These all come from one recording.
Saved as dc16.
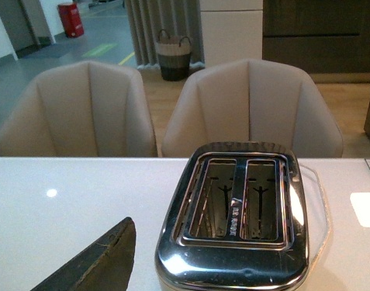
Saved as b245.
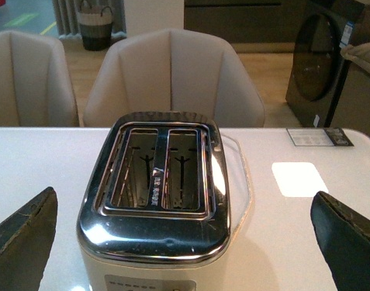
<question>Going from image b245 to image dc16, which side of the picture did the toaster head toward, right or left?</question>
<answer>Right.</answer>
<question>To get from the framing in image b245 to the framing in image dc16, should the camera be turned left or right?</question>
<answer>Left.</answer>
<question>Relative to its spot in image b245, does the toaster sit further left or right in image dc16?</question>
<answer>Right.</answer>
